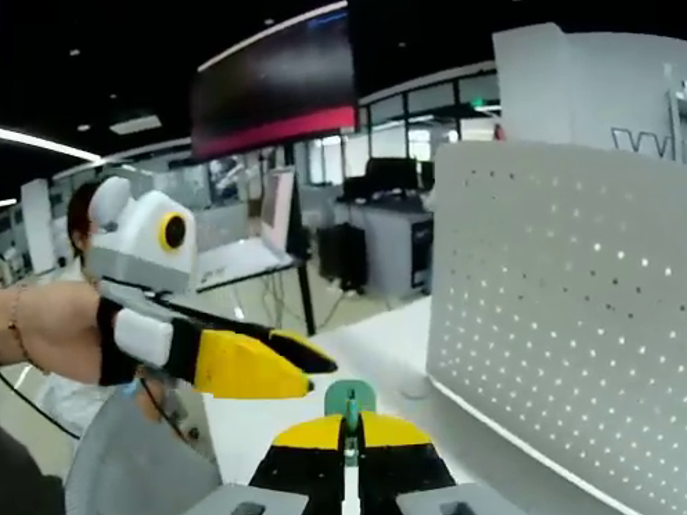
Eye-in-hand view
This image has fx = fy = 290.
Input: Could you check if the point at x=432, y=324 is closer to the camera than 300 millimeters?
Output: no
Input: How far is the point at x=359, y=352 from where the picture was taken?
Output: I'd estimate 549 millimeters.
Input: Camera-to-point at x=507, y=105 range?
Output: Its depth is about 2202 millimeters.
